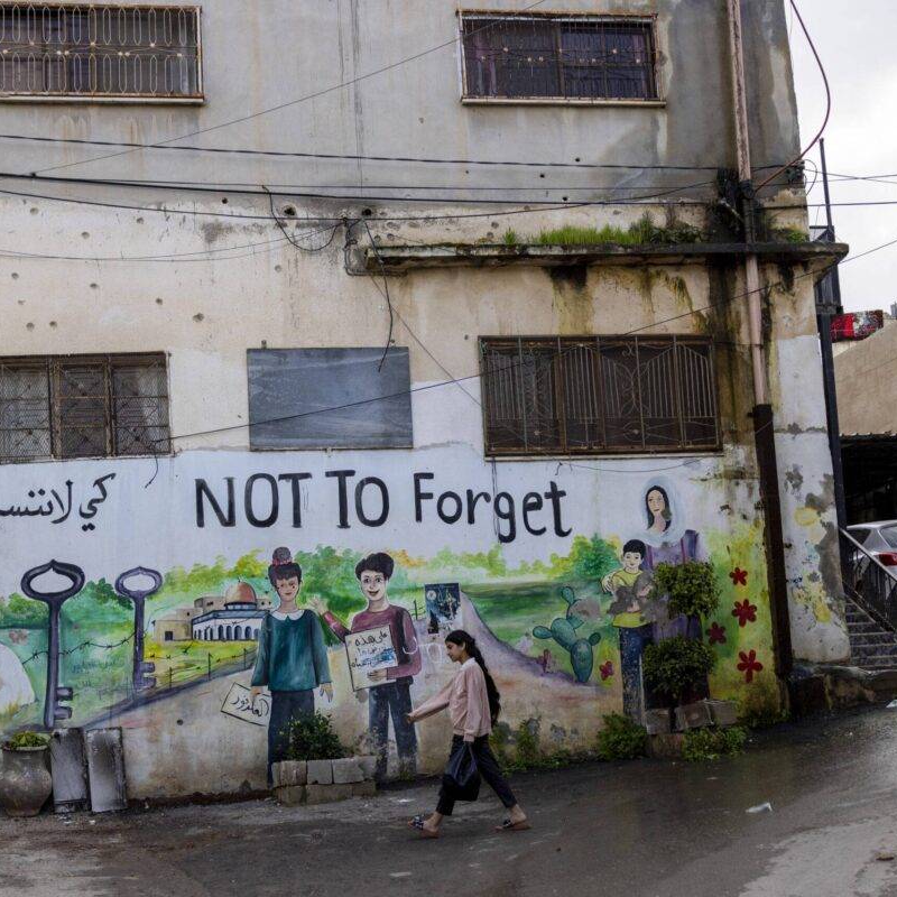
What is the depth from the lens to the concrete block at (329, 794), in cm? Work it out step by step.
Edges: (305, 795), (352, 794)
Real size across the view ≈ 39.6 cm
Apparent size = √((352 − 305)² + (795 − 794)²) = 47 px
Focal length ≈ 1240 px
Distance = focal length × real size ÷ apparent size = 1240 × 39.6 ÷ 47 = 1044.8 cm
